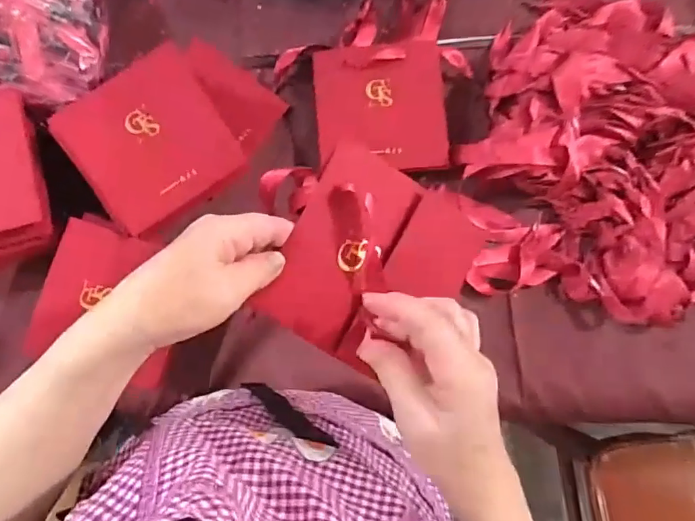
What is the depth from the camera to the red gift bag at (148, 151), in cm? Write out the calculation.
Opposite edges: (84, 179), (209, 97)
Real size across the line of sight ≈ 15.2 cm
Size in the image = √((209 − 84)² + (179 − 97)²) = 149 px
Focal length ≈ 490 px
Distance from the camera = focal length × real size / size in the image = 490 × 15.2 / 149 = 50.0 cm
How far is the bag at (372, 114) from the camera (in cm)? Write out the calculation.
Opposite edges: (315, 105), (444, 105)
Real size across the line of sight ≈ 14.6 cm
Size in the image = 444 − 315 = 129 px
Distance from the camera = focal length × real size / size in the image = 490 × 14.6 / 129 = 55.5 cm
